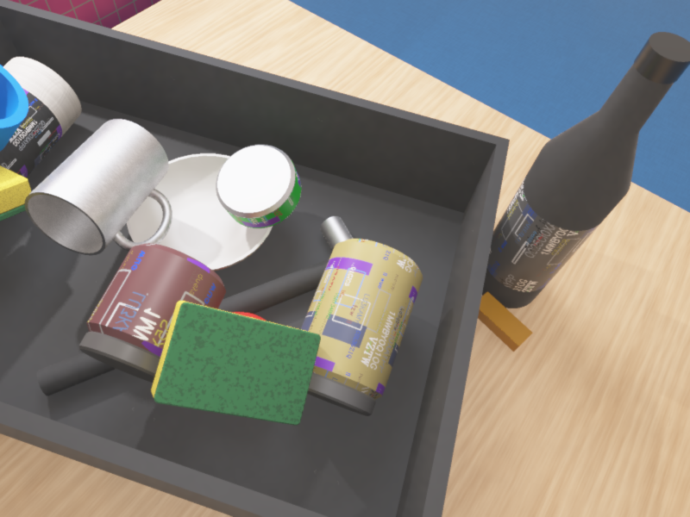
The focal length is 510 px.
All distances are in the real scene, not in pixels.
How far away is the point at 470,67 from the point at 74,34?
5.053ft

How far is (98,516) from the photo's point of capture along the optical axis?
0.423m

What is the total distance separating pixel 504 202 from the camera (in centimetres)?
63.8

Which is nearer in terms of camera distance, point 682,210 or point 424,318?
point 424,318

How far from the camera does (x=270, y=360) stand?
15.07 inches

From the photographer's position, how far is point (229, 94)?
1.886ft

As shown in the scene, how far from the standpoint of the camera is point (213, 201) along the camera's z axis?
0.592 meters

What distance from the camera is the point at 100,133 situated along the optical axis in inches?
19.19

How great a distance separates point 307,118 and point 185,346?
0.312 meters

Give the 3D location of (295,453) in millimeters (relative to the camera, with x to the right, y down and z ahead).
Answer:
(-45, 175, 459)

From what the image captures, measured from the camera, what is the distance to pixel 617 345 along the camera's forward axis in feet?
1.795

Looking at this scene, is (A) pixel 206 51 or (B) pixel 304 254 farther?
(A) pixel 206 51

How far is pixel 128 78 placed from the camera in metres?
0.603

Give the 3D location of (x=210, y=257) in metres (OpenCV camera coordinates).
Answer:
(-0.146, -0.001, 0.553)

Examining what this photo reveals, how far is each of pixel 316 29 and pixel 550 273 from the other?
529 mm

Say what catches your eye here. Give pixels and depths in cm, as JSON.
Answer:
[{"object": "mug", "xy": [102, 189], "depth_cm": 44.9}, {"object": "jar", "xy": [147, 307], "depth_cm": 38.8}, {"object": "sponge", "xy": [235, 364], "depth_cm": 37.2}]

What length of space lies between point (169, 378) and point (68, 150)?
1.322ft

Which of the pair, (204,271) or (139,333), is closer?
(139,333)
